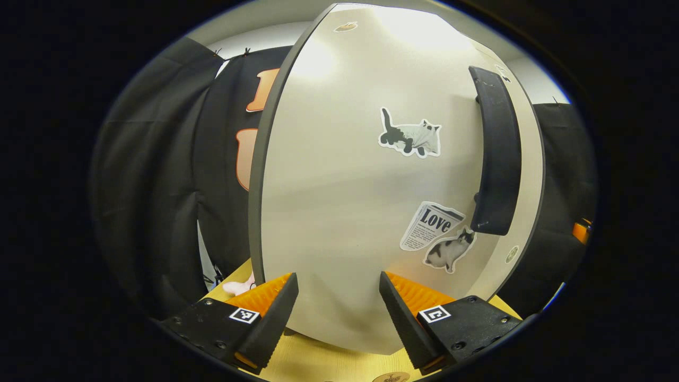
measured distance pixel (x=255, y=128) to pixel (x=228, y=110) (cm) = 25
pixel (x=255, y=128) depth (cm) = 62
straight-line distance pixel (x=216, y=223) to pixel (x=238, y=252) (cm) = 21
depth at pixel (x=228, y=110) (cm) = 62
lens-to-pixel (x=222, y=102) distance (cm) = 60
pixel (x=234, y=231) observed depth (cm) = 71
spatial distance pixel (x=259, y=78) to pixel (x=222, y=102) (cm) = 24
